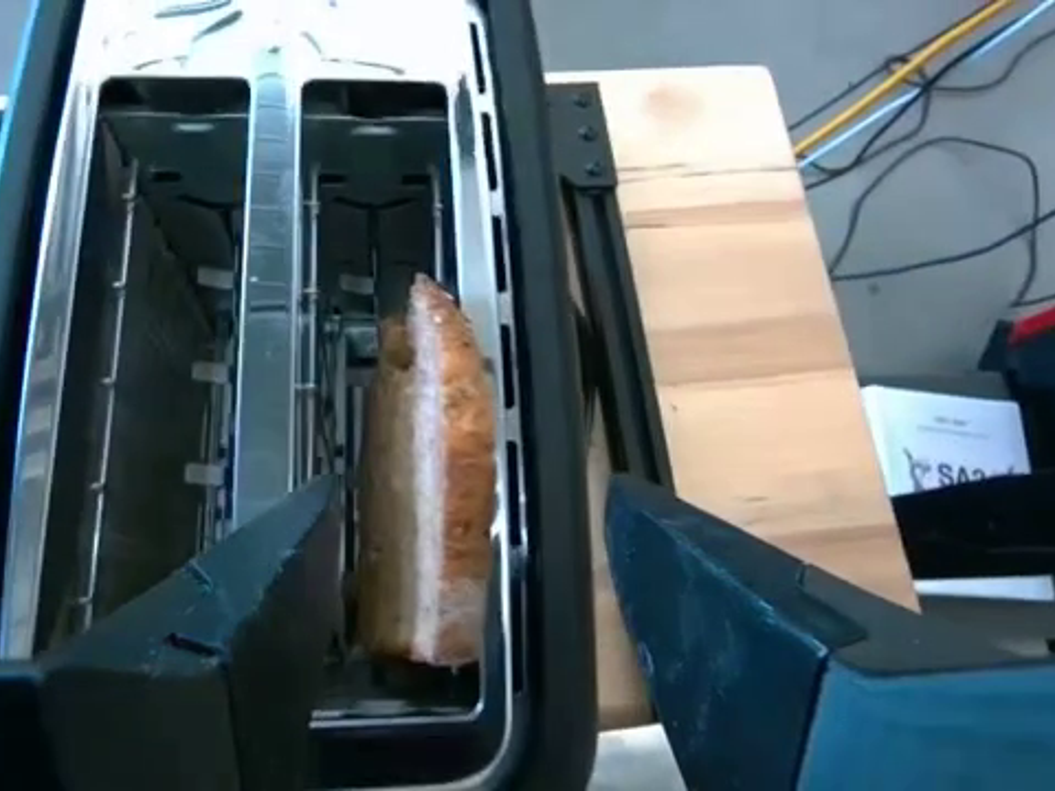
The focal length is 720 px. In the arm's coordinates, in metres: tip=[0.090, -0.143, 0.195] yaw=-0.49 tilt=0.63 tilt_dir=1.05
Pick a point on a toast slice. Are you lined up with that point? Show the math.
Toast slice: at (427, 475)
Where the gripper would land if lowered vertically: (472, 534)
Gap right in the image ≈ -0.008 m
Gap up in the image ≈ 0.011 m
Image right, in the arm's axes = (cos(yaw), sin(yaw)) = (cos(-0.49), sin(-0.49)) = (0.882, -0.471)
Image up, in the arm's axes = (-sin(yaw), cos(yaw)) = (0.471, 0.882)
Move = gap right · image right + gap up · image up = -0.008 · (0.882, -0.471) + 0.011 · (0.471, 0.882) = (-0.002, 0.013) m
New position = tip + move = (0.090, -0.143) + (-0.002, 0.013) = (0.088, -0.130) m
Length of the move = √((-0.002)² + 0.013²) = 0.013 m
Lined up (within 0.02 m)? 0.013 < 0.02, so yes
